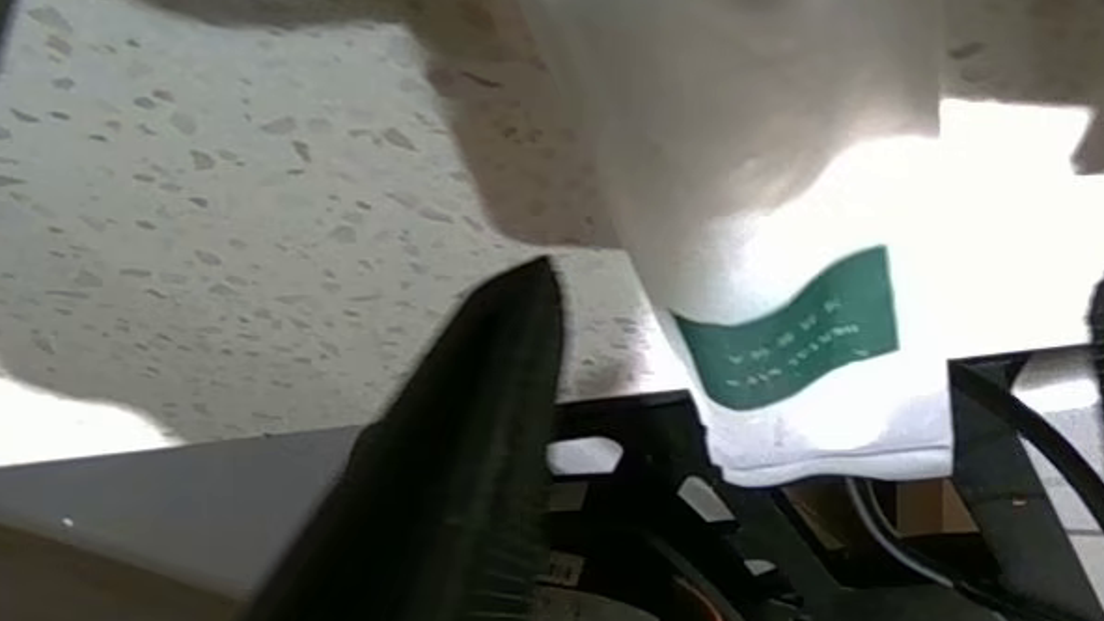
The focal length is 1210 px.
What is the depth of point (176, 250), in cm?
16.9
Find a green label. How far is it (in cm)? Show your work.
Position in the image: (767, 357)
Edge pixels: (694, 368), (892, 302)
Apparent span = sqrt((892 - 694)**2 + (368 - 302)**2) = 209 px
Physical span ~ 2.7 cm
Distance = focal length * physical span / apparent span = 1210 * 2.7 / 209 = 15.6 cm
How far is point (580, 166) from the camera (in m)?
0.14
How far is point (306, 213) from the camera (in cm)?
15.6
